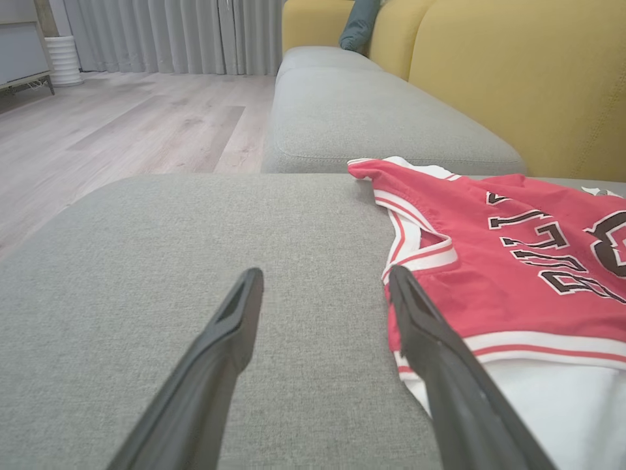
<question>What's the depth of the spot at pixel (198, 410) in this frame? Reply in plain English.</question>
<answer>About 6.0 cm from the camera.</answer>
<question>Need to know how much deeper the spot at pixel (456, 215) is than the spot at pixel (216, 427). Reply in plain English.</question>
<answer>It's 25.2 cm farther away.</answer>
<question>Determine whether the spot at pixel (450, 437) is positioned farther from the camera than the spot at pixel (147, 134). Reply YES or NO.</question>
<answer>NO</answer>
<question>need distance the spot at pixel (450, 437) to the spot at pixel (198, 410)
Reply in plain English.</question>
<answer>They're about 5.1 cm apart.</answer>
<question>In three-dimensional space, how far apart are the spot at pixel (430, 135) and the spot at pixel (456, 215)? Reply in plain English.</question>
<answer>41.7 cm</answer>
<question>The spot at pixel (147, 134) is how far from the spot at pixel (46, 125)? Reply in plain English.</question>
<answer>Around 64.0 cm, point to point.</answer>
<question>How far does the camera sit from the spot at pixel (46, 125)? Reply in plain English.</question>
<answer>About 181.6 cm.</answer>
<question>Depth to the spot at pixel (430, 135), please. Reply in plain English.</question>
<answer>About 67.3 cm from the camera.</answer>
